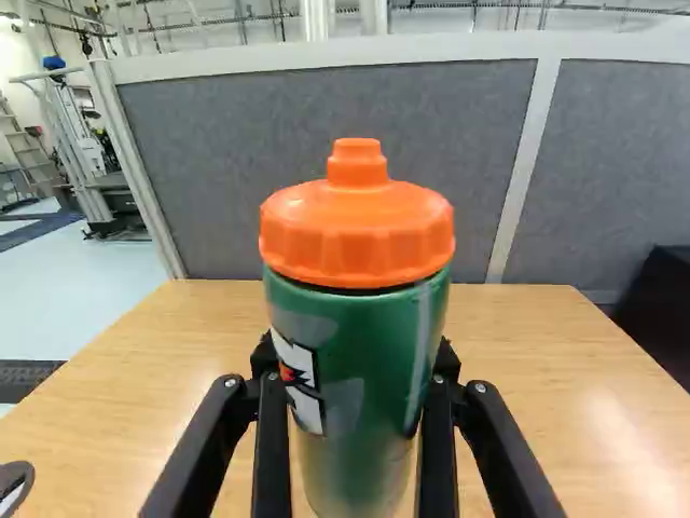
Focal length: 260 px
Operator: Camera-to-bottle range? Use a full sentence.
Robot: From the lens, the bottle is about 0.074 m away.
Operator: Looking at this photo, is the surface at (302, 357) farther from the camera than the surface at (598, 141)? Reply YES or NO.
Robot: NO
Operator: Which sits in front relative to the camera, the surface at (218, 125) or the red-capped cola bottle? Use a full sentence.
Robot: This image doesn't seem to have a red-capped cola bottle in it.
